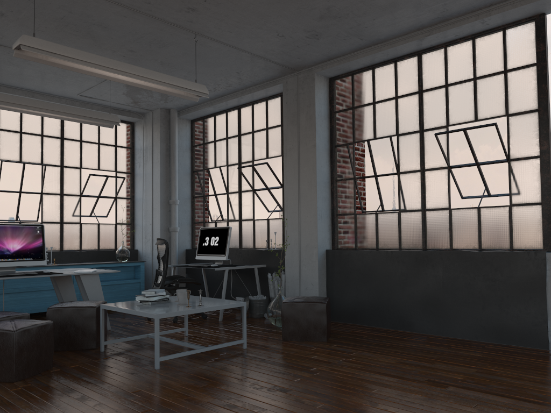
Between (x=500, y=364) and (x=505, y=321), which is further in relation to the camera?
(x=505, y=321)

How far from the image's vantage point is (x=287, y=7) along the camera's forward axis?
4575 mm

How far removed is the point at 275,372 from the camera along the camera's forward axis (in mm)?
3739

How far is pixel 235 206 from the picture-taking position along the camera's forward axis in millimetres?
7599

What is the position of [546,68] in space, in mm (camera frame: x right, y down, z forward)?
(2573, -1434, 4520)

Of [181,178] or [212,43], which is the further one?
[181,178]

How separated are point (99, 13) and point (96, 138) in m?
3.70

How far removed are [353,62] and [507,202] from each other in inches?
1110

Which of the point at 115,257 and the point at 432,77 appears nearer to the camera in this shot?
the point at 432,77

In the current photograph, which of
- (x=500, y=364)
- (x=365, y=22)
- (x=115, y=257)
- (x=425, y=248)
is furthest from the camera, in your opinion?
(x=115, y=257)

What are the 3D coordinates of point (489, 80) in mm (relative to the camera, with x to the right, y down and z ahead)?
(2204, -1437, 4914)

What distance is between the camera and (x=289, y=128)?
6.39 meters

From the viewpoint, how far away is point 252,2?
4.46 m

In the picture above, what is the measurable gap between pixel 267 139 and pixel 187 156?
1868mm

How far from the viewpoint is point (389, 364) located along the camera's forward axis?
12.9 ft

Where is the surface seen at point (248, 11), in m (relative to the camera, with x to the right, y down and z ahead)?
(-0.26, -2.03, 4.63)

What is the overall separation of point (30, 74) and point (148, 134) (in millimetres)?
2209

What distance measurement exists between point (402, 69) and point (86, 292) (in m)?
4.49

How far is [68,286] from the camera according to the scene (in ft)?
19.9

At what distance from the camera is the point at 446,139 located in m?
4.94

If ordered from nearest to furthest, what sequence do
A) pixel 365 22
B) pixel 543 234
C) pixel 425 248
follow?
pixel 543 234 < pixel 365 22 < pixel 425 248

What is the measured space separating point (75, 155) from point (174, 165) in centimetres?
159

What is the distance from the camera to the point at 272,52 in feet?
18.6
